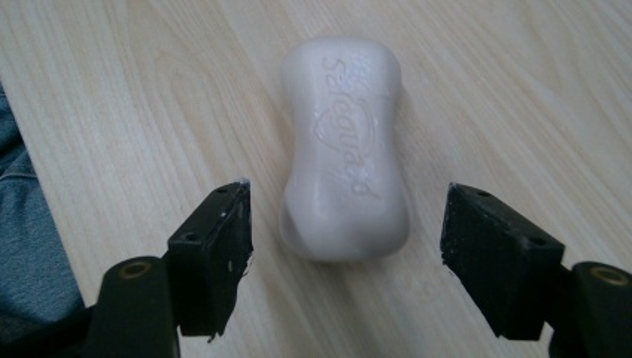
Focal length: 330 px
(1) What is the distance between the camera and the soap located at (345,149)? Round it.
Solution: About 12 cm
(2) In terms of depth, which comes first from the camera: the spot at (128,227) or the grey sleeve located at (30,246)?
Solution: The spot at (128,227)
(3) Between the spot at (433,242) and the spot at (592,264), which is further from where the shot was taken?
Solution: The spot at (433,242)
